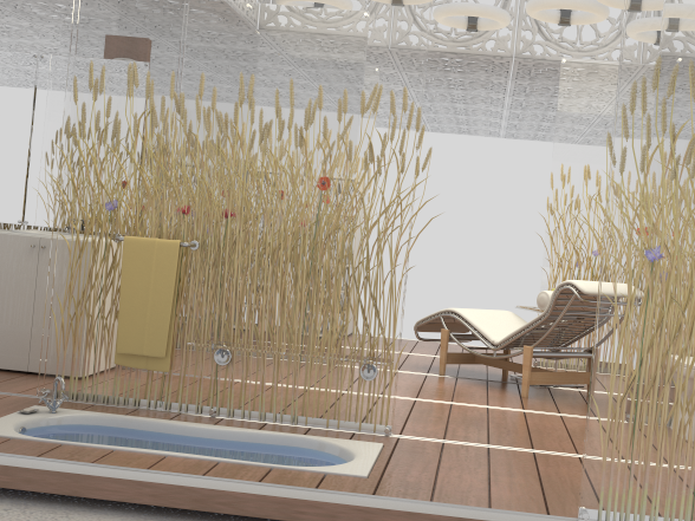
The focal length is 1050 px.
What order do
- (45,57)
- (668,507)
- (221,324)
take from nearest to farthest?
(668,507), (221,324), (45,57)

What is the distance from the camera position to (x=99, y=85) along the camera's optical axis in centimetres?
532

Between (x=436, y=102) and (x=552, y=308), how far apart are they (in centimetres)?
731

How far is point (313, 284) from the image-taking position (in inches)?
204

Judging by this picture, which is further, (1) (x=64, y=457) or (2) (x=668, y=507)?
(1) (x=64, y=457)

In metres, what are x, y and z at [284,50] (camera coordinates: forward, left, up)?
(5.19, 0.31, 1.04)

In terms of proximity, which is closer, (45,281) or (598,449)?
(598,449)

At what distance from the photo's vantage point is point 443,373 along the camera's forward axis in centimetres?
765

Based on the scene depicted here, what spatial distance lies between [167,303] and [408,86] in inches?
62.6

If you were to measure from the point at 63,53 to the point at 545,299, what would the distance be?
3.46m

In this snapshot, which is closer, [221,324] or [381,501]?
[381,501]

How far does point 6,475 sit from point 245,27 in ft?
7.89

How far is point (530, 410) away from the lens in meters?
6.36

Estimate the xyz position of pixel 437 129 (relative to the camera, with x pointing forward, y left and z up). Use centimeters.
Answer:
(1705, -148, 215)

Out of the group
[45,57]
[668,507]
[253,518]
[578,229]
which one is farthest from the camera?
[578,229]

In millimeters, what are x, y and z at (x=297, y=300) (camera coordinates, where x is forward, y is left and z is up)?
(5201, 247, -198)

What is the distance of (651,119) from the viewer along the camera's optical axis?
3.75 metres

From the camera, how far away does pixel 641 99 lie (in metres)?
3.76

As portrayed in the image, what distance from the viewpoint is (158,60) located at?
528 centimetres

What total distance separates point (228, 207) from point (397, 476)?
1.68m

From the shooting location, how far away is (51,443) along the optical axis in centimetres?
440

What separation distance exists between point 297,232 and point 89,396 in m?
1.34

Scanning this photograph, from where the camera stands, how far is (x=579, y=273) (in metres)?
8.70
